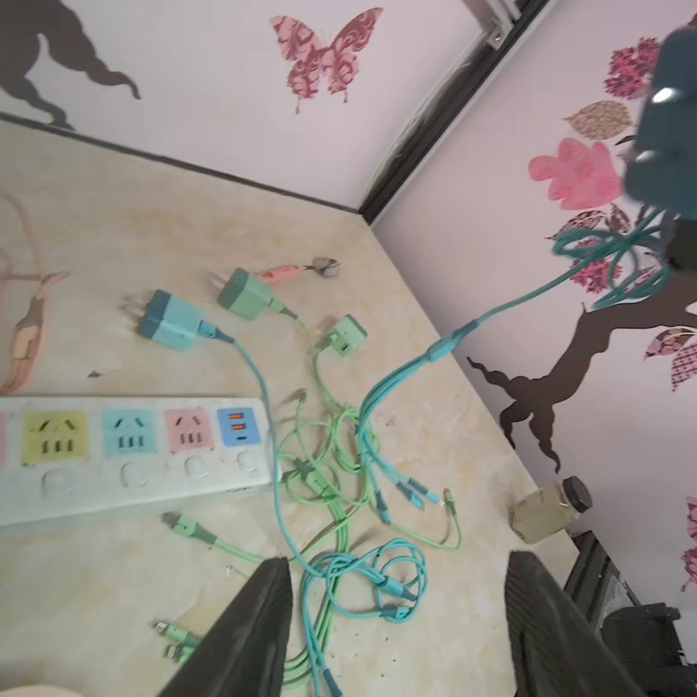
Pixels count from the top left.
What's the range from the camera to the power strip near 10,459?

From the lens, the power strip near 10,459 is about 25.4 centimeters away.

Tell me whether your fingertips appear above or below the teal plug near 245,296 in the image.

The fingertips appear below the teal plug near 245,296 in the image.

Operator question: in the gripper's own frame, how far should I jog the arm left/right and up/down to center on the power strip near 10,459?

The in-plane displacement from the gripper axis to the power strip near 10,459 amounts to 22.7 centimeters to the left and 8.7 centimeters down.

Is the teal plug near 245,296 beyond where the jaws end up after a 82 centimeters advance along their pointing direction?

no

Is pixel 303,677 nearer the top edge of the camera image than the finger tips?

No.

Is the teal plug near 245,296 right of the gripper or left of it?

To line up with the teal plug near 245,296, the gripper must shift left.

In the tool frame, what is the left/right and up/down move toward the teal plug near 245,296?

The alignment correction needed for the teal plug near 245,296 in gripper coordinates is 16.3 centimeters to the left and 8.7 centimeters down.

